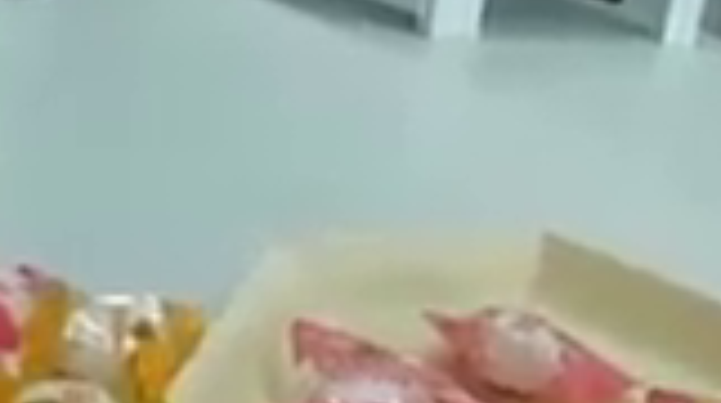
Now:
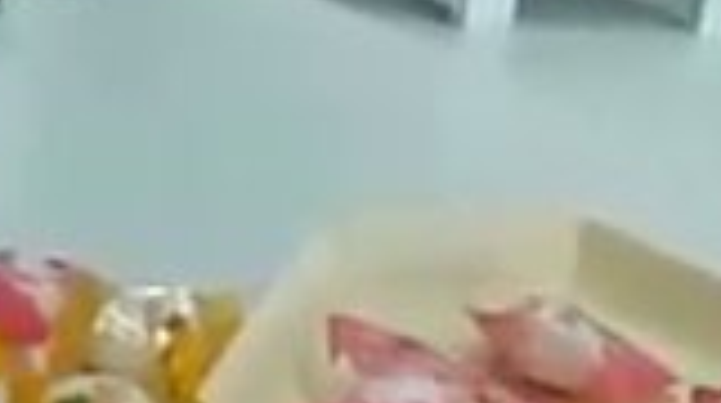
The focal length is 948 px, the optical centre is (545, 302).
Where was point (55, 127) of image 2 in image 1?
[25, 137]
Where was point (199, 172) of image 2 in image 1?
[165, 181]
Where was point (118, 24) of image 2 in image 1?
[87, 34]
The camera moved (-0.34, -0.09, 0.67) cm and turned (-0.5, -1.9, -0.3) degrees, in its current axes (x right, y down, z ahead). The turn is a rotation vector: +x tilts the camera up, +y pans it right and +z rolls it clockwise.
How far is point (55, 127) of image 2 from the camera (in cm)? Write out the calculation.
Match in image 1: (25, 137)
Lens distortion: too large to triangulate
Estimated depth ≈ 47.6 cm
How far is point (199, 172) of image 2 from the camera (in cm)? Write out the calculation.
Match in image 1: (165, 181)
Lens distortion: too large to triangulate
Estimated depth ≈ 45.2 cm
